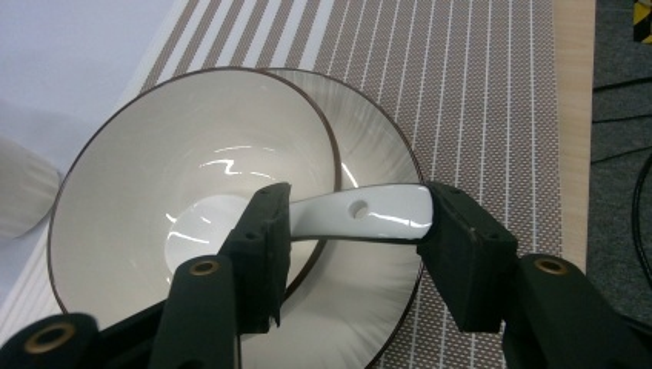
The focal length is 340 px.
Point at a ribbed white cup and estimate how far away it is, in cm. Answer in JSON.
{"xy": [29, 180], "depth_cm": 20.8}
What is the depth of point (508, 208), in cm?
17.4
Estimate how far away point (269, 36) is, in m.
0.26
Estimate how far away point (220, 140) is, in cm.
16.9
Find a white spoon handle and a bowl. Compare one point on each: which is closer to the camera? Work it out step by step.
White spoon handle: at (377, 211), depth ≈ 9.1 cm
Bowl: at (223, 134), depth ≈ 16.7 cm
Depths: 9.1 < 16.7
Closer to the camera: white spoon handle
